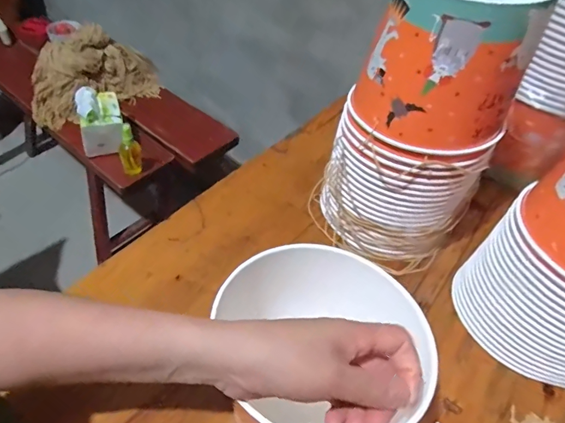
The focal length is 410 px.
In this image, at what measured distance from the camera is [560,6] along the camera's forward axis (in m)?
0.533

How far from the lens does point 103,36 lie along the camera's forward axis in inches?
39.73

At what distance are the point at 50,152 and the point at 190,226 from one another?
4.490 ft

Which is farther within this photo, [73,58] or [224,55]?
[224,55]

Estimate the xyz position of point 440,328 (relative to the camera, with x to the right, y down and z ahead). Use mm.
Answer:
(176, 135, 502)

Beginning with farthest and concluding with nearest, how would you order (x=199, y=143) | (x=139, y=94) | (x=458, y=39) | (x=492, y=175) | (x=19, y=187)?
(x=19, y=187) → (x=199, y=143) → (x=139, y=94) → (x=492, y=175) → (x=458, y=39)

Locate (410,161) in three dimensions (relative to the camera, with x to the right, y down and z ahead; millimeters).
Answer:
(127, -50, 446)

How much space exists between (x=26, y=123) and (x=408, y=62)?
1.739 meters

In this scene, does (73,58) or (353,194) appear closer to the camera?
(353,194)

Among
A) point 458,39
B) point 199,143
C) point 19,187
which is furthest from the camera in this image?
point 19,187

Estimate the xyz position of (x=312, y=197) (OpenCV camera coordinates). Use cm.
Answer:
(3.8, -1.9, 60.7)

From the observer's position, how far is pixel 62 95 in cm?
97.9

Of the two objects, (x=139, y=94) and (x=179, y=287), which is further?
(x=139, y=94)

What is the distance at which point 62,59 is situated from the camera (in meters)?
0.979

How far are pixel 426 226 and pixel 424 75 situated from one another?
19.3cm

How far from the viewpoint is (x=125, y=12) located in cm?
141.2

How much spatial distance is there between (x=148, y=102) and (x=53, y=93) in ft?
0.872

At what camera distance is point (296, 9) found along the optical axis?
1.108m

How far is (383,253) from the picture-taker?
55.0 cm

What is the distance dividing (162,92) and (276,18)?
38.3 centimetres

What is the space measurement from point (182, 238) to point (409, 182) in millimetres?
281

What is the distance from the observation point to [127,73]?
3.564ft

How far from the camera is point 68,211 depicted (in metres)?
1.738
